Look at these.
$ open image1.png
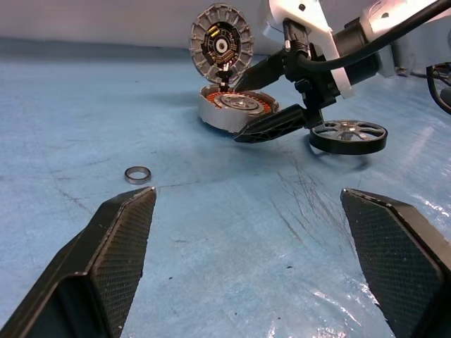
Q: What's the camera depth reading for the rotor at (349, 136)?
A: 31.1 cm.
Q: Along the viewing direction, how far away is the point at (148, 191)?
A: 10.0 cm.
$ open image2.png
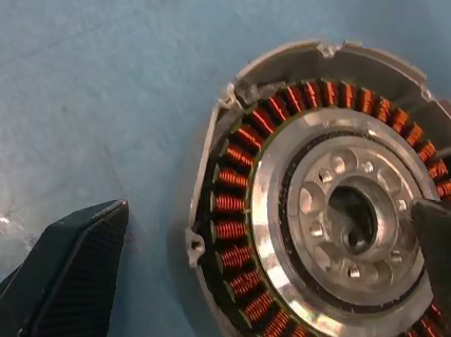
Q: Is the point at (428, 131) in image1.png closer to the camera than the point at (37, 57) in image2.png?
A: No.
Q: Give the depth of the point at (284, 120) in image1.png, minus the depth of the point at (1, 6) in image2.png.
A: 14.7 cm.
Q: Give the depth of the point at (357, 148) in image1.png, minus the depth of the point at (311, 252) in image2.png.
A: 18.2 cm.
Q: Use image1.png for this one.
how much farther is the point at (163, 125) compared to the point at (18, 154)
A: 8.3 cm.
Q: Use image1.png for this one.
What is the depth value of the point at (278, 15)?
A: 20.9 cm.
